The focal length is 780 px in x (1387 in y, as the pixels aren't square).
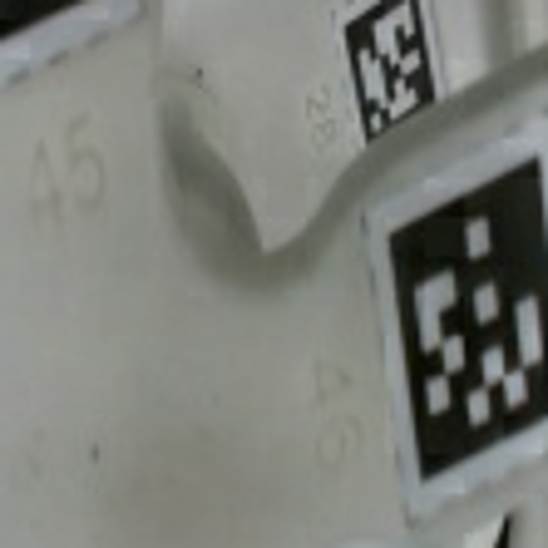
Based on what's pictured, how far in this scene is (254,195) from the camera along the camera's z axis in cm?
20.6

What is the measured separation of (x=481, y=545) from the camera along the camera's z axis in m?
0.210

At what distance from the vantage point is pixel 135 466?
9.5 centimetres

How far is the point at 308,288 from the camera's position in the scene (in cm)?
9.4

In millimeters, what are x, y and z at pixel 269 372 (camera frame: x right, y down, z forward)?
(-1, 7, 95)

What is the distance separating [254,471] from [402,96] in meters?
0.122

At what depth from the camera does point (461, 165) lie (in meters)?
0.094

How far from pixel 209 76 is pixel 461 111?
112 mm

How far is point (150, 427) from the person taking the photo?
9.5 centimetres

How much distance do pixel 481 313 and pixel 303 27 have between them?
11.3 cm

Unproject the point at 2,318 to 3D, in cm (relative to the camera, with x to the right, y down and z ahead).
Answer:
(-3.1, 0.3, 9.2)

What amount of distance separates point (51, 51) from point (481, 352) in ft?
0.180

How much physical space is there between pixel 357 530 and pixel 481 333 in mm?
21

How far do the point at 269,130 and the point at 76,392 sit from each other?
116 mm

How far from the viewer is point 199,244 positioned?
0.308ft

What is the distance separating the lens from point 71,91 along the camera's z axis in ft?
0.292

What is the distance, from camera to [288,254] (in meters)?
0.100

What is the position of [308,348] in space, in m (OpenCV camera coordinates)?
(0.004, 0.005, 0.095)
